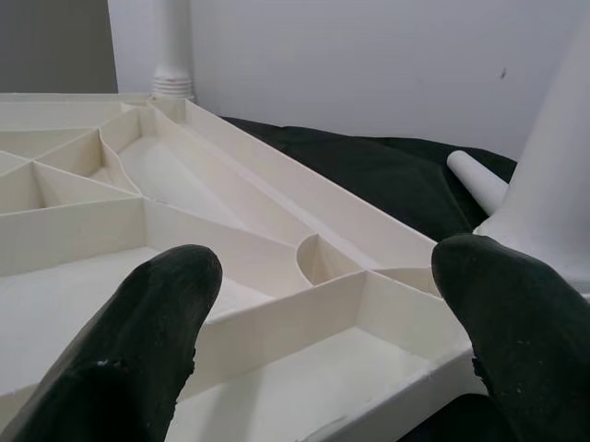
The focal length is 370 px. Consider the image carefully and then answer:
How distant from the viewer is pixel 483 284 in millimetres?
80

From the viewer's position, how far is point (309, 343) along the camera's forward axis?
163 millimetres

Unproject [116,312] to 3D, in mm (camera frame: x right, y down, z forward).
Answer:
(-31, 17, 64)

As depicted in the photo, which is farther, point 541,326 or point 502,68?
point 502,68

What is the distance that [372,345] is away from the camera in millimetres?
167

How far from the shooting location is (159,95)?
1.780 ft

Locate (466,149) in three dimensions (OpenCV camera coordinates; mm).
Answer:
(236, -92, 508)

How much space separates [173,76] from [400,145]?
0.35 meters

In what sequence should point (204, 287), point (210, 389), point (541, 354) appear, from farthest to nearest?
point (210, 389) → point (204, 287) → point (541, 354)

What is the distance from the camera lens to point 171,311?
0.235 feet

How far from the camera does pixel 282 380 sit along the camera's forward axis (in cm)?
14.7

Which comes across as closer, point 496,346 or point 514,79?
point 496,346

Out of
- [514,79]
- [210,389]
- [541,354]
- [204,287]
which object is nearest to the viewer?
[541,354]

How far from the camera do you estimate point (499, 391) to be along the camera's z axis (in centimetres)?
7.3

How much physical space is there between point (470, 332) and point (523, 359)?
0.68 inches

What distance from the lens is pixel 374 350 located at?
0.17 m

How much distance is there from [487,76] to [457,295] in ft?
1.63

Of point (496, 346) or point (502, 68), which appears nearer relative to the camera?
point (496, 346)

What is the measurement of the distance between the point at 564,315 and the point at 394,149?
1.675 ft

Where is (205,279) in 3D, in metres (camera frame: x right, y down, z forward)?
(-0.021, 0.015, 0.088)

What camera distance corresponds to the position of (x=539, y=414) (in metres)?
0.06
